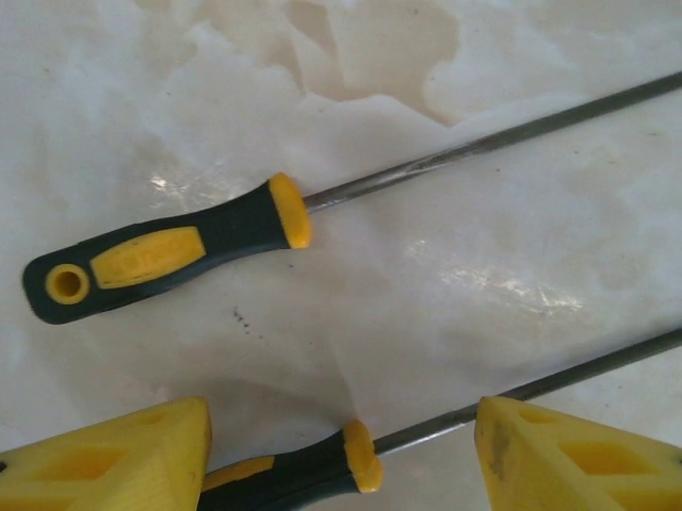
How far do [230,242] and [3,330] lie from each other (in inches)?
2.48

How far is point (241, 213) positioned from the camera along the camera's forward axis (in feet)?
0.287

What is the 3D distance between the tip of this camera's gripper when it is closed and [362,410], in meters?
0.010

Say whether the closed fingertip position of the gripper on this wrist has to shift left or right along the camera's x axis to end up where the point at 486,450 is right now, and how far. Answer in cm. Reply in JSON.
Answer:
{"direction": "right", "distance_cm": 3.0}

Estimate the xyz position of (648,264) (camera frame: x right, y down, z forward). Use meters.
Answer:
(0.074, 0.001, 0.099)

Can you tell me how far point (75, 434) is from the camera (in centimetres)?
7.2

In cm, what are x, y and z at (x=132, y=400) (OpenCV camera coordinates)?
(-5.1, 3.4, 10.1)

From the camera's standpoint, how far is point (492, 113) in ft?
0.316

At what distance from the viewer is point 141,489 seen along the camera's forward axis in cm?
6.3

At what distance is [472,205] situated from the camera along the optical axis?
0.322 feet

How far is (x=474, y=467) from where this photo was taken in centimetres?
10.3

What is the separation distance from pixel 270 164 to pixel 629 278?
9.0cm

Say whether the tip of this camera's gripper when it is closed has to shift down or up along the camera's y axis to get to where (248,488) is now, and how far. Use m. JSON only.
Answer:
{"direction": "down", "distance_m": 0.018}

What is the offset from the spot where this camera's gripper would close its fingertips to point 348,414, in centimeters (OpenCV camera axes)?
(0.1, 0.3, 0.9)

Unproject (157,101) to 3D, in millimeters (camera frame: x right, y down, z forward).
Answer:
(-42, -37, 96)

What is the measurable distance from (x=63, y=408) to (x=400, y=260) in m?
0.090

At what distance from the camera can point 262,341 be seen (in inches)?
3.95

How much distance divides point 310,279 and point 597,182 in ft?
0.234

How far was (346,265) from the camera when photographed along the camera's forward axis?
0.099 meters

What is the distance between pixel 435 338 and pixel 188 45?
89 millimetres

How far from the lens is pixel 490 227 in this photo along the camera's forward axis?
98mm

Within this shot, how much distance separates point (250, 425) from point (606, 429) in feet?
0.248
